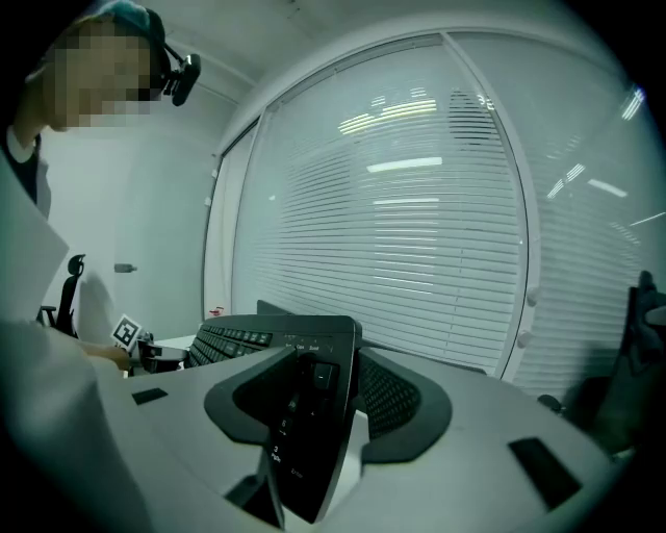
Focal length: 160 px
Give the 3D distance separating the spot at pixel (319,251) and the spot at pixel (423,307). Answer in inches. 12.9
Do you have the blinds in sight? True or false? True.
dist the spot at pixel (331,227) to the spot at pixel (190,226)? Answer in inches. 60.4
